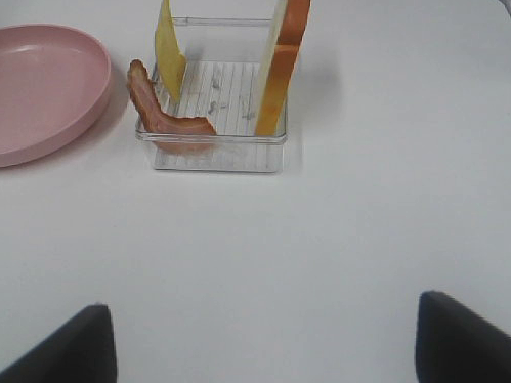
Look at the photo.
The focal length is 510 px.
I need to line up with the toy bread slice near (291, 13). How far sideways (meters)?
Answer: 0.033 m to the right
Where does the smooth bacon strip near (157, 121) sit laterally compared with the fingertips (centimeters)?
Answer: 8.2 cm to the left
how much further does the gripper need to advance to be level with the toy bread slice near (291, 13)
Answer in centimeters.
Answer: 33.2 cm
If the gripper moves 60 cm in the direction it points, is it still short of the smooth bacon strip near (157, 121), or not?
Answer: no
